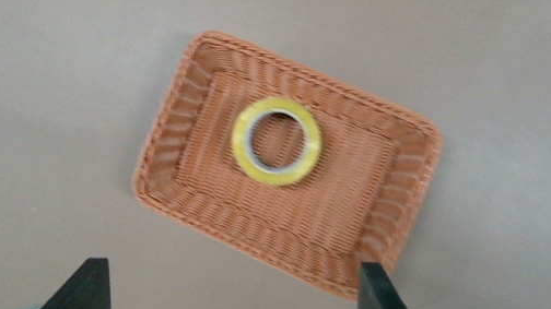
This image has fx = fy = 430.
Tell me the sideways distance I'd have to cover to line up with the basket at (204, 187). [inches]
2.8 in left.
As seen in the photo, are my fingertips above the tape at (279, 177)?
No.
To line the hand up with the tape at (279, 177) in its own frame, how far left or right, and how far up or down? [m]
0.033 m right and 0.042 m down.
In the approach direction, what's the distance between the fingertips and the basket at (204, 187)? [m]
0.431 m.
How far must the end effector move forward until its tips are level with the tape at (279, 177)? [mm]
395 mm.
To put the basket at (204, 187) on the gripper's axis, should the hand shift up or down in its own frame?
Down.
